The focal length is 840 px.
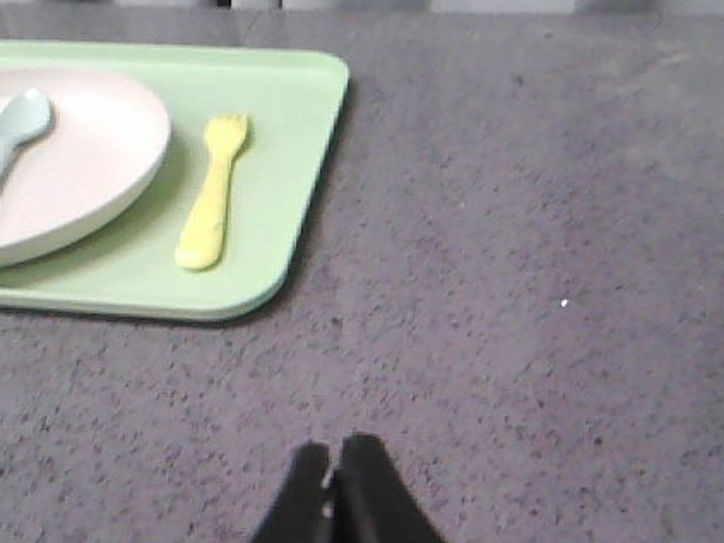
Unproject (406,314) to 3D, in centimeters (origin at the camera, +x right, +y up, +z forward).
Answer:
(2.0, -2.0, 38.9)

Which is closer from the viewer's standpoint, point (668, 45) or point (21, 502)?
point (21, 502)

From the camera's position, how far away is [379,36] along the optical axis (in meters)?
0.629

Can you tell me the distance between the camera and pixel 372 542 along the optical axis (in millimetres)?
85

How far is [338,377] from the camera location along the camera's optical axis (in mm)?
359

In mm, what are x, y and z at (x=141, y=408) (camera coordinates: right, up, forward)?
(-92, -57, 347)

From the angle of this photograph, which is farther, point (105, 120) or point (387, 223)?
point (105, 120)

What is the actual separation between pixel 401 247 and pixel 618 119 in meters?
0.186

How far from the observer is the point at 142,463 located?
0.325 meters

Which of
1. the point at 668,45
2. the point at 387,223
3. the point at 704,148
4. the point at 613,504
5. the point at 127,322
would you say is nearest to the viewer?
the point at 613,504

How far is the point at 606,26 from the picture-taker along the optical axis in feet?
2.064

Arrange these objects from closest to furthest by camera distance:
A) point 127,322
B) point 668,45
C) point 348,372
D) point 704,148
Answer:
point 348,372 < point 127,322 < point 704,148 < point 668,45

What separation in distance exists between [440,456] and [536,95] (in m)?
0.304

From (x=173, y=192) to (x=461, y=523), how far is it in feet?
0.841

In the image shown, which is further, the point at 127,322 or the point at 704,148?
the point at 704,148

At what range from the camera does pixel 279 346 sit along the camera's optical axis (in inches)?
14.74

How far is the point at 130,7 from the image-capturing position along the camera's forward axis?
683 mm

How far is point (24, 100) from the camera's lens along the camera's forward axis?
0.528 meters

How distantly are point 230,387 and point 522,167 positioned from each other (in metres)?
0.225

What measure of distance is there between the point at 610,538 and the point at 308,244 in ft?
0.677

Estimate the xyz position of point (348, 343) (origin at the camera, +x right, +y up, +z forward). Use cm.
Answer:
(-0.6, -3.2, 37.4)

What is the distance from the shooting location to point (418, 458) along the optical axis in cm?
32.5

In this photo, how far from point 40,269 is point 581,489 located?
27.4 centimetres
